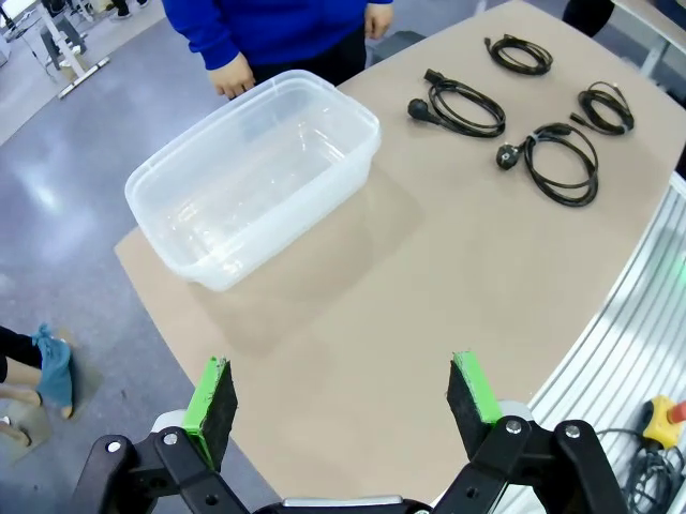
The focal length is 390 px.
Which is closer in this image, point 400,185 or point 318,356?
point 318,356

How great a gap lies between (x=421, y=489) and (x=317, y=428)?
149mm

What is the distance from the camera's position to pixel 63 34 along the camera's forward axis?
2288mm

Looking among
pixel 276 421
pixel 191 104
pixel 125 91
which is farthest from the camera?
pixel 125 91

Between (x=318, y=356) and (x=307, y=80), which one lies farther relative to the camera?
(x=307, y=80)

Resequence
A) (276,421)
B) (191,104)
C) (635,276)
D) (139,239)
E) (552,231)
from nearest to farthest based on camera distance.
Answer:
(276,421)
(552,231)
(139,239)
(635,276)
(191,104)

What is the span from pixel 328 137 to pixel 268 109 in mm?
107

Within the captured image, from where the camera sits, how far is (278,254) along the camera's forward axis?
1.796ft

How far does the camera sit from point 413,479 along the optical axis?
413mm

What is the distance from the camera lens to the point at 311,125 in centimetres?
62.1

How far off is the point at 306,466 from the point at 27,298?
1.94 meters

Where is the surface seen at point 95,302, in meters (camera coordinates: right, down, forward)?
(-1.107, 0.174, 1.511)

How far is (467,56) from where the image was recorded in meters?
0.72

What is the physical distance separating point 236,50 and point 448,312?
0.64 metres

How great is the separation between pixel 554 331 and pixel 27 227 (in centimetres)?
248.0

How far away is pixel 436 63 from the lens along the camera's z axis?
2.337ft

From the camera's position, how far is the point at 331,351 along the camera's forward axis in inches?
19.15

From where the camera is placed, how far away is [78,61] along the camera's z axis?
2.28 metres

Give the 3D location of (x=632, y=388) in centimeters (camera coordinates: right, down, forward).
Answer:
(54.0, 23.0, 55.1)

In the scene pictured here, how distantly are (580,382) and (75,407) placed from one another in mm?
1770

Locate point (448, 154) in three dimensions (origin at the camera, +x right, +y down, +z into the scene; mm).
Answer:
(176, -179, 605)

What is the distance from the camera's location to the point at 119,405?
4.325 feet

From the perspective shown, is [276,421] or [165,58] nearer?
[276,421]
